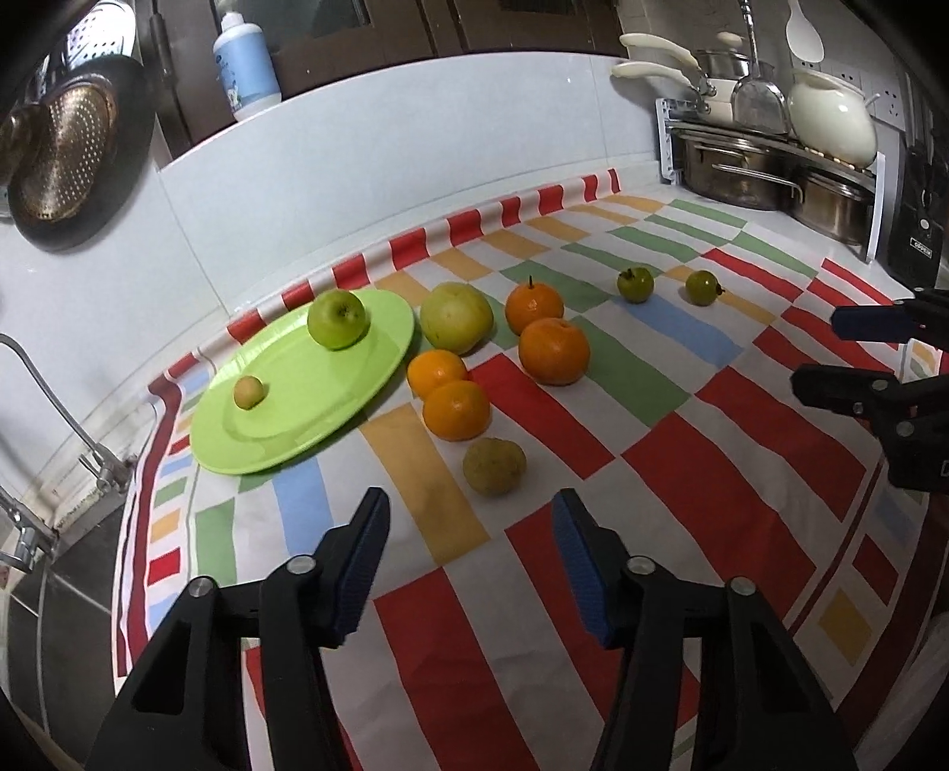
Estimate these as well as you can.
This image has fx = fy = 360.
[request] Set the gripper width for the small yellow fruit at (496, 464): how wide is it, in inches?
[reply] About 1.1 inches.
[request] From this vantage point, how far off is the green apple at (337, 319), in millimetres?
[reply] About 269 millimetres.
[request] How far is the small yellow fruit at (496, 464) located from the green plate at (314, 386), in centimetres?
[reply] Approximately 17.5 centimetres.
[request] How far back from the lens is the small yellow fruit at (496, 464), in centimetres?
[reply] Close to 15.8 centimetres.
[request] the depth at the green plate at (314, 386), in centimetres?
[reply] The camera is 26.6 centimetres from the green plate at (314, 386).
